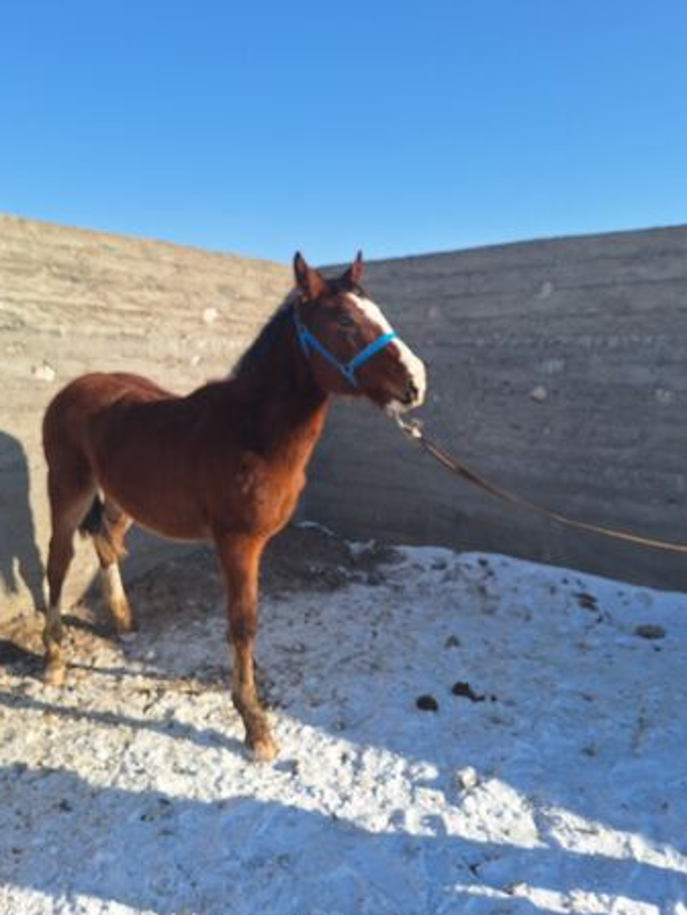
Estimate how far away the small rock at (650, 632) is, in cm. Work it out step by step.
Edge pixels: (634, 631), (665, 633)
Actual size ≈ 22.1 cm
Size in the image = √((665 - 634)² + (633 - 631)²) = 31 px
Focal length ≈ 650 px
Depth = focal length × actual size / size in the image = 650 × 22.1 / 31 = 463.4 cm
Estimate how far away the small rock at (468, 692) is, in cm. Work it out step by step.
Edge pixels: (451, 686), (485, 698)
Actual size ≈ 20.8 cm
Size in the image = √((485 - 451)² + (698 - 686)²) = 36 px
Depth = focal length × actual size / size in the image = 650 × 20.8 / 36 = 375.6 cm
